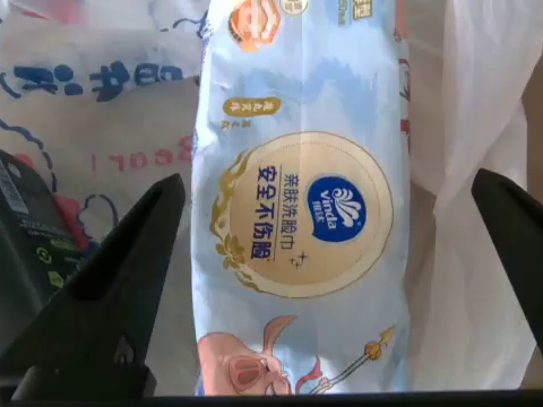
<question>Which lies at a shorter distance from the camera: pixel (260, 109) or pixel (118, 213)?</question>
<answer>pixel (260, 109)</answer>
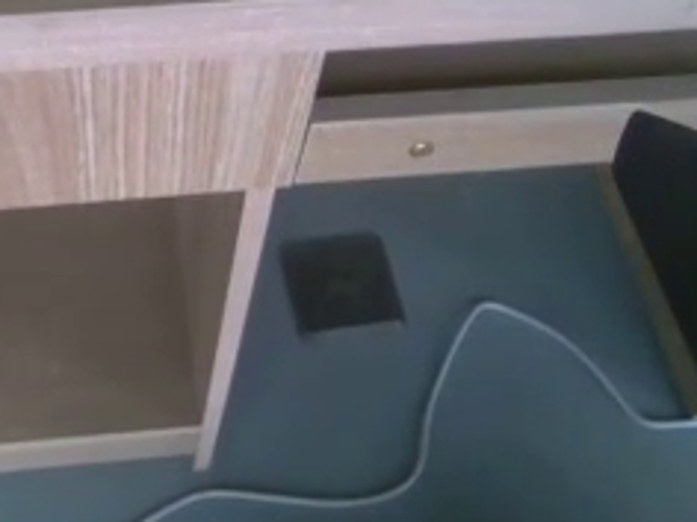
<question>Which lies at a shorter distance from the camera: pixel (93, 175) or pixel (69, 485)?</question>
<answer>pixel (93, 175)</answer>
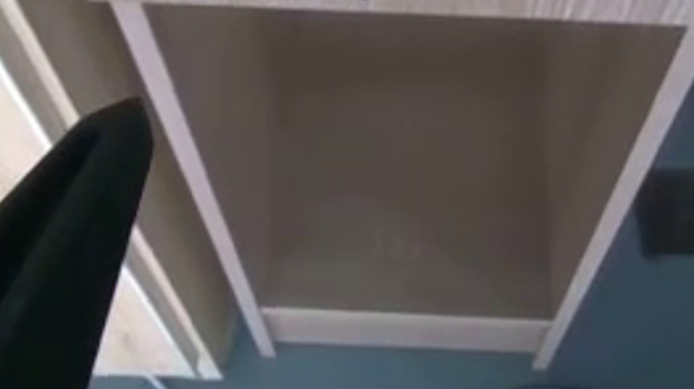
<question>Which lies at a shorter distance from the camera: pixel (661, 74) or pixel (450, 130)?</question>
<answer>pixel (661, 74)</answer>
